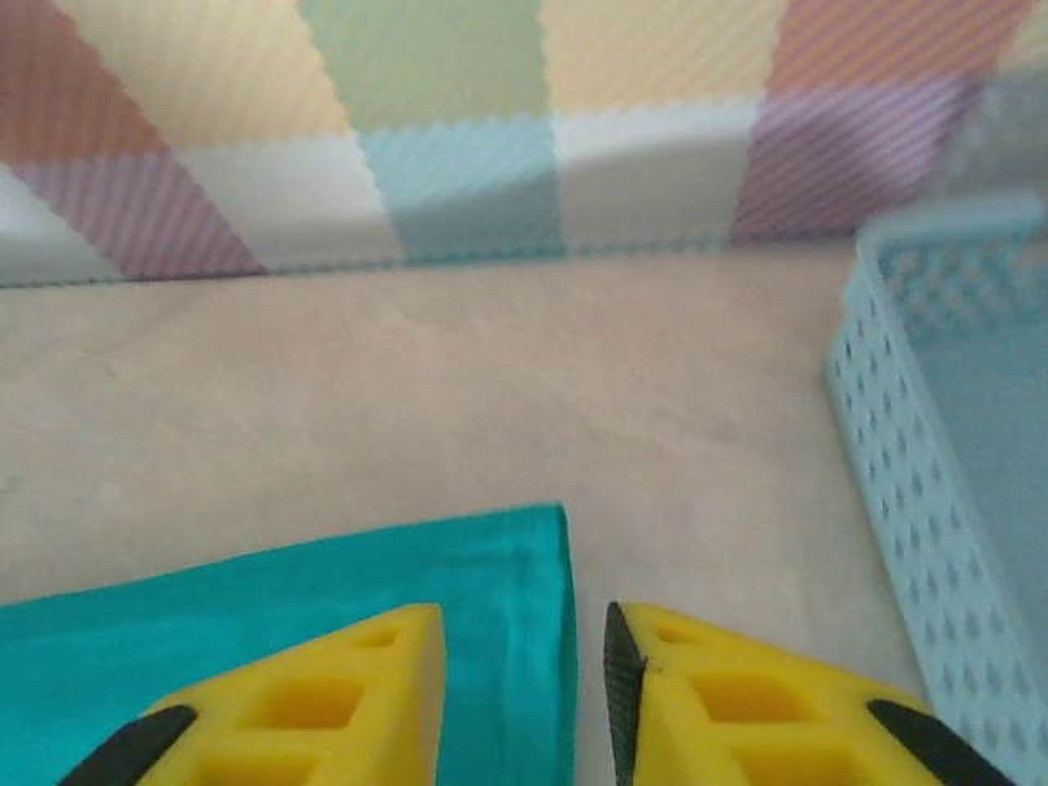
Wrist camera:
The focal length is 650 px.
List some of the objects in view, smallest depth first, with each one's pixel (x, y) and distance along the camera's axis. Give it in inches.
teal cloth: [74, 668], 9.8 in
light blue plastic basket: [937, 364], 10.8 in
colorful checkered fabric: [141, 140], 11.3 in

